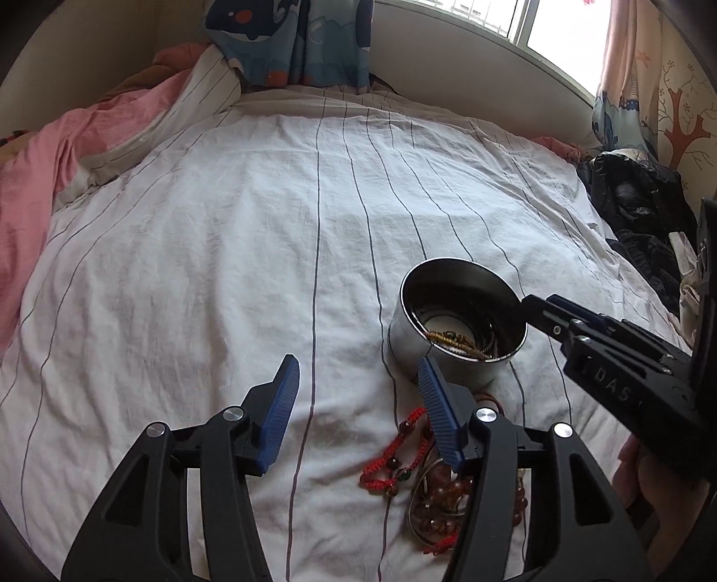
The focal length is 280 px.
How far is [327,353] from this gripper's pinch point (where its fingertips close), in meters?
0.053

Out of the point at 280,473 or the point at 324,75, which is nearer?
the point at 280,473

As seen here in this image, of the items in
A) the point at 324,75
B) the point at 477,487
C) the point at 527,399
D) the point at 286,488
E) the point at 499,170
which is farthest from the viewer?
the point at 324,75

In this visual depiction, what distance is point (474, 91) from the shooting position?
75.4 cm

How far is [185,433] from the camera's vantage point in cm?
6.6

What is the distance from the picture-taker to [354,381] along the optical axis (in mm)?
168

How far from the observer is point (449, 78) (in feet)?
2.389

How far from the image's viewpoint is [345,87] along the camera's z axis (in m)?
0.674

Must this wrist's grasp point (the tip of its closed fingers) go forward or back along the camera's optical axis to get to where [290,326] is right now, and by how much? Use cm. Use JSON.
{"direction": "forward", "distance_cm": 5.6}

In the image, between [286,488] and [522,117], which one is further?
[522,117]

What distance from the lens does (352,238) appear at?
0.273 meters

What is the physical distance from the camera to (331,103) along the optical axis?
1.899 ft

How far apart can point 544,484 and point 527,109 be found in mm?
1254

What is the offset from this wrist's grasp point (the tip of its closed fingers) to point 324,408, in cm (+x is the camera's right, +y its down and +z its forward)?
(-1.8, 3.2, 1.8)

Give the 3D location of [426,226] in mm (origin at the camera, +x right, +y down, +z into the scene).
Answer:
(82, -76, 307)

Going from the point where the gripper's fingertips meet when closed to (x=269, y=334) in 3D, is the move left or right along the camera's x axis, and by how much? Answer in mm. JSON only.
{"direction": "left", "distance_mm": 57}

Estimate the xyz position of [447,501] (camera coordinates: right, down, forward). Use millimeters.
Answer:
(52, 119, 117)

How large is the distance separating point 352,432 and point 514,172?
70.1cm

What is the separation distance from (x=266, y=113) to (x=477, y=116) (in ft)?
2.514

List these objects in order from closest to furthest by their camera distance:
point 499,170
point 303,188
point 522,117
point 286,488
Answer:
point 286,488 < point 303,188 < point 499,170 < point 522,117

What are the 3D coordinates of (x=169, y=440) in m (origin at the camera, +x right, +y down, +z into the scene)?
(-0.054, 0.043, 0.057)

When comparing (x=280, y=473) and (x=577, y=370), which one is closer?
(x=577, y=370)

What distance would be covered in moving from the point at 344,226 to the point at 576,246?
48.1cm

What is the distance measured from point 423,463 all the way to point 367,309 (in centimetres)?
12.3

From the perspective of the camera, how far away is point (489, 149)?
2.044 ft

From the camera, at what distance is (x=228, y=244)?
8.24 inches

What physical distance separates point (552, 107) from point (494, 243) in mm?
1081
